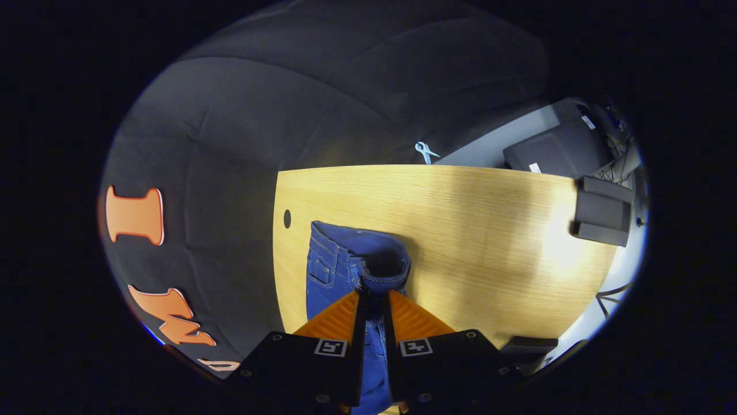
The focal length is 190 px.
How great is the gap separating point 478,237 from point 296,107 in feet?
1.966

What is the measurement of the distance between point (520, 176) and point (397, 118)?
2.049 ft

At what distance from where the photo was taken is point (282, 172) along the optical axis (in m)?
0.525

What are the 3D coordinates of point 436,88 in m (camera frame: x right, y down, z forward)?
(0.226, -0.468, 0.445)

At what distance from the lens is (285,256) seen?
0.498m

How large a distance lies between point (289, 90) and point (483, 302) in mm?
671

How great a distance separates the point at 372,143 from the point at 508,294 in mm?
729

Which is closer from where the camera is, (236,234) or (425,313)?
(425,313)

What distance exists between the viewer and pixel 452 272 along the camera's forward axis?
0.168 metres

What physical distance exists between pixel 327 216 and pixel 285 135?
407 mm

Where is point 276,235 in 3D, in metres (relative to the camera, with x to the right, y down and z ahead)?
(-0.319, 0.091, 0.572)

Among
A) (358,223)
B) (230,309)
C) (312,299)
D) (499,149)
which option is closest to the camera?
(358,223)

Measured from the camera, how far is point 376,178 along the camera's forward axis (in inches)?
9.56

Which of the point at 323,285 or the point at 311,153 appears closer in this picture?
the point at 323,285

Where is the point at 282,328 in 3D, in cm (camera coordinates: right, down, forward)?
(-43.2, 66.1, 66.8)

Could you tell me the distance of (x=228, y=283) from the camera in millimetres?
466

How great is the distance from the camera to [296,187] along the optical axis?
0.431 meters

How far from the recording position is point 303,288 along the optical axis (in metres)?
0.416

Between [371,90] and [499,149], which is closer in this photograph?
[371,90]

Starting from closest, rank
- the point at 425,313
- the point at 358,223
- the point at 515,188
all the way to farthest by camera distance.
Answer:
the point at 425,313 → the point at 515,188 → the point at 358,223

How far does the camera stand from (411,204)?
0.205 metres

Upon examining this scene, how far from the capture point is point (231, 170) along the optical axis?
446 millimetres

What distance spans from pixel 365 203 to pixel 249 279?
24.33 inches
